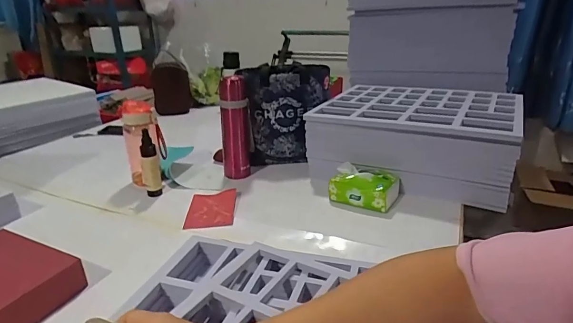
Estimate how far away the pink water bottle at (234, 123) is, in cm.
89.7
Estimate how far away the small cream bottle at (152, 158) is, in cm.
84.0
